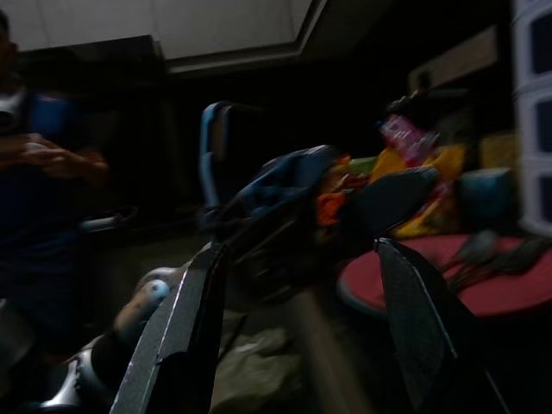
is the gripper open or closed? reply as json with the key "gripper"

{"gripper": "open"}

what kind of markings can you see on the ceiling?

straight lines between panels

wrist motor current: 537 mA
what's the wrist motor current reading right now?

537 mA

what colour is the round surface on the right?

pinkish red

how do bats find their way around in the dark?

many bats use echolocation, making sounds and listening for the echoes.

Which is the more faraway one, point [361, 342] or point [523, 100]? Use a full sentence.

Between point [361, 342] and point [523, 100], the one lying at greater depth is point [523, 100].

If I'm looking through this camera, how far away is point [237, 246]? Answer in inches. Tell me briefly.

The photo places point [237, 246] at a depth of 7.2 in.

